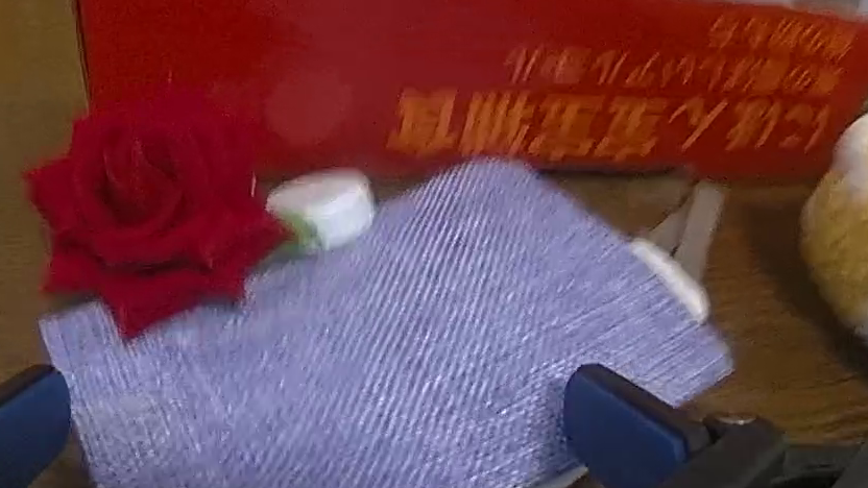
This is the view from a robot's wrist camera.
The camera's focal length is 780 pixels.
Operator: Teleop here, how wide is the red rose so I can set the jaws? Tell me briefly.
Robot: Around 1.9in across.
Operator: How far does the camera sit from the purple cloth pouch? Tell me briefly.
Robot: Maybe 6.2in.
